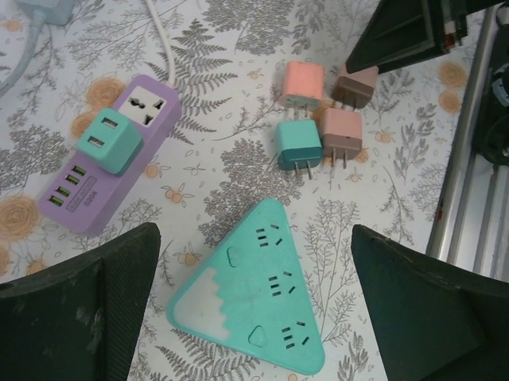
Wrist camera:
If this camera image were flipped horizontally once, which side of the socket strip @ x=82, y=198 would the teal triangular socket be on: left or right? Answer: Left.
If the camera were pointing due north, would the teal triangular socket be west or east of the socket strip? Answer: East.
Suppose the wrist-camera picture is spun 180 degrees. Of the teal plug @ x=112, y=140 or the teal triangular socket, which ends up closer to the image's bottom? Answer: The teal plug.
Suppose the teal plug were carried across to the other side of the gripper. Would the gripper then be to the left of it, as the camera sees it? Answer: Yes.
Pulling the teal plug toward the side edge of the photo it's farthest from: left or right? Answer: Right.
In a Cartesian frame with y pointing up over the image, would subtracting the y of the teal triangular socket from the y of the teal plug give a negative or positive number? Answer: Positive.
